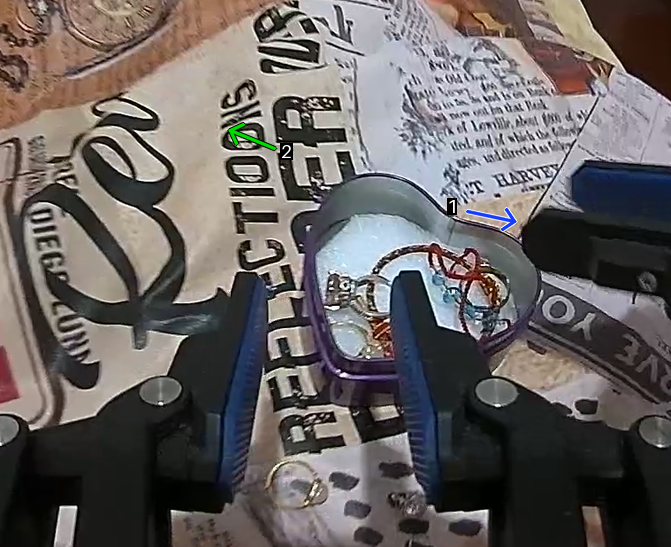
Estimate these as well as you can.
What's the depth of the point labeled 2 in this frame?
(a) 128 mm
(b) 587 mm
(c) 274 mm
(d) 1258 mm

(c) 274 mm

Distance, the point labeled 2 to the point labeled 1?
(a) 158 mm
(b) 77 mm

(a) 158 mm

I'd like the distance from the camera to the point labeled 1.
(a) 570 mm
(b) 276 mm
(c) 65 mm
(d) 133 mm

(b) 276 mm

